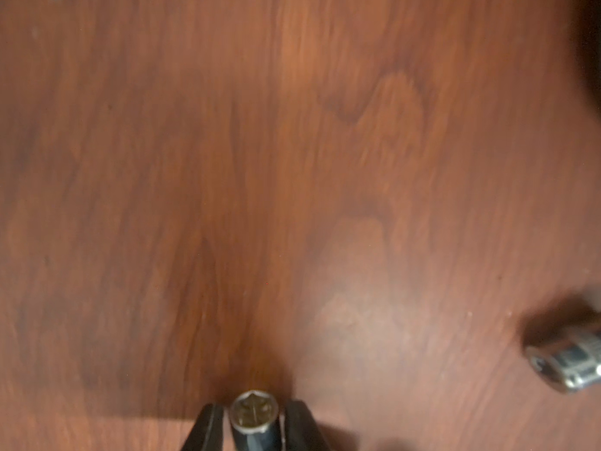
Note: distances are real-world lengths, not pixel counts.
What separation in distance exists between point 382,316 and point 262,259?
4.3 centimetres

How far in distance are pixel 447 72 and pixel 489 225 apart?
42 millimetres

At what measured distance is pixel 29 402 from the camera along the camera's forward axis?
0.082 meters

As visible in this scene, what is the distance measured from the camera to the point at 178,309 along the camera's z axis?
0.083m

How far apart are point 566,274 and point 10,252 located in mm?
166

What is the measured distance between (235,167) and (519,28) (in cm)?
7.5

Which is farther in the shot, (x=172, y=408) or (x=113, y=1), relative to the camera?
(x=172, y=408)

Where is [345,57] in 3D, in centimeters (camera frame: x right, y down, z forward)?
(1.0, -3.8, 7.5)

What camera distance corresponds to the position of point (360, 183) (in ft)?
0.276

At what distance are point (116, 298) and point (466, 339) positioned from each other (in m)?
0.113

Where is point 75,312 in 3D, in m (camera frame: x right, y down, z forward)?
(-0.068, 0.024, 0.078)

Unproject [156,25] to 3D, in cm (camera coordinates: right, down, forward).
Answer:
(-3.4, -4.3, 6.6)

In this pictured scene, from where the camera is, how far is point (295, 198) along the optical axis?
8.2 centimetres

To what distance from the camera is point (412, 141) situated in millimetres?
84

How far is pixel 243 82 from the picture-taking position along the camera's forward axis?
72 mm

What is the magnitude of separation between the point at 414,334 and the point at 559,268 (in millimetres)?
47

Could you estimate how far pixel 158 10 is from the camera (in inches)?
2.57

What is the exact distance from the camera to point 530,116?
88mm

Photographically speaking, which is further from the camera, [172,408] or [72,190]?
[172,408]

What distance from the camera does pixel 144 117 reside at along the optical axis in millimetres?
70
